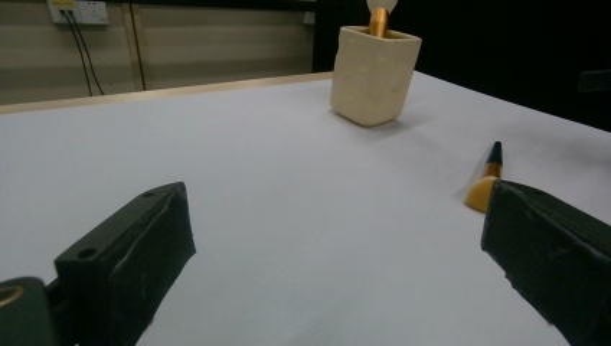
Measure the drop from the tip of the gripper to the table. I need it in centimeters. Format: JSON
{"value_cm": 9.3}
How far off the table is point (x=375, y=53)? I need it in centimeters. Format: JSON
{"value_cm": 9.2}
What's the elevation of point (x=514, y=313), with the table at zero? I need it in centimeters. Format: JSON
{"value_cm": 0.0}
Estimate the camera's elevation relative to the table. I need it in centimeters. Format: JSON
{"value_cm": 15.9}
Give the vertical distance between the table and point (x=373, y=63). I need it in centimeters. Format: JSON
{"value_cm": 8.1}
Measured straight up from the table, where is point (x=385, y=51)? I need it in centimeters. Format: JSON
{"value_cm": 9.6}
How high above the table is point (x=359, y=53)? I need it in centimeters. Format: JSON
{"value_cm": 8.7}
